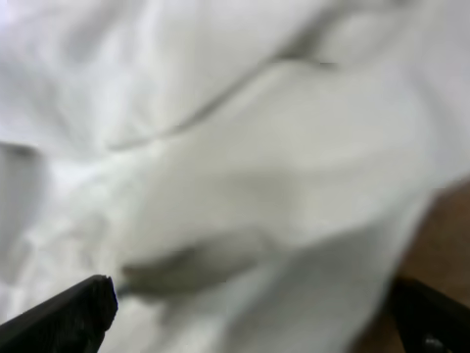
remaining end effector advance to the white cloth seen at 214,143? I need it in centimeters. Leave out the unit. 3.8
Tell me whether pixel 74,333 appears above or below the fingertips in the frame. below
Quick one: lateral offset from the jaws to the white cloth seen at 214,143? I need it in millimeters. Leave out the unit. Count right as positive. -14
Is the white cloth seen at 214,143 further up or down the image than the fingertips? up
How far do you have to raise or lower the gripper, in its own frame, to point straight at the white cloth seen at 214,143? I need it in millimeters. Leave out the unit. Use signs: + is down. -34
